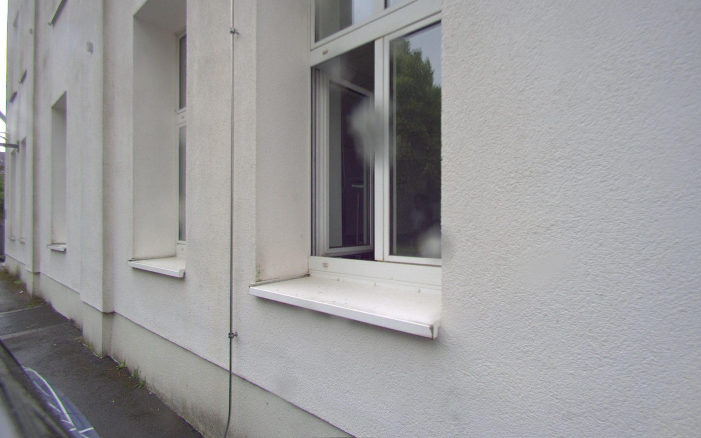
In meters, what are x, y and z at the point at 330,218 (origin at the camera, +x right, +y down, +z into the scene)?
(-0.10, 0.00, 2.41)

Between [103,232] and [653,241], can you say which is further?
[653,241]

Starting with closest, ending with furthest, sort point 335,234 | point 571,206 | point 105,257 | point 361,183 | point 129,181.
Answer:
point 571,206 → point 335,234 → point 361,183 → point 129,181 → point 105,257

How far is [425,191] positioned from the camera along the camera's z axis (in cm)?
179

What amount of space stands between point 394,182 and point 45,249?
23.4 ft

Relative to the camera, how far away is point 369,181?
8.69ft

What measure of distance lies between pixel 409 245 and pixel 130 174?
280 centimetres

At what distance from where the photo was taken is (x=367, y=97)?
5.76ft

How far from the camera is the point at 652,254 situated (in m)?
4.53

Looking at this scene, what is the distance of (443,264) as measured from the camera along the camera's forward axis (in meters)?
4.40

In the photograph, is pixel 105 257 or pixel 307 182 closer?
pixel 307 182

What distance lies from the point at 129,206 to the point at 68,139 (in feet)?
8.99

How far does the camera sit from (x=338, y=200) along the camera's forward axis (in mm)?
2398

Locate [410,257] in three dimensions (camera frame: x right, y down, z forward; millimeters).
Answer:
(684, 401, 3832)

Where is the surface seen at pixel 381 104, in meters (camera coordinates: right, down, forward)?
(0.18, -0.55, 1.82)

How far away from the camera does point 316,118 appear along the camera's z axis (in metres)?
2.34

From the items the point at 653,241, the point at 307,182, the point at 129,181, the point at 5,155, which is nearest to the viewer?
the point at 307,182

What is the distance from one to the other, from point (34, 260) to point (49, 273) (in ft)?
3.98

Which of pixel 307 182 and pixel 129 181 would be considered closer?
pixel 307 182

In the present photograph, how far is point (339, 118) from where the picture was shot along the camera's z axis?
8.02ft

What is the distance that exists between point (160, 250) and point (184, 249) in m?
0.23

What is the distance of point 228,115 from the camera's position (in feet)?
6.32

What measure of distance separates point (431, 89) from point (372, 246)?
172 cm
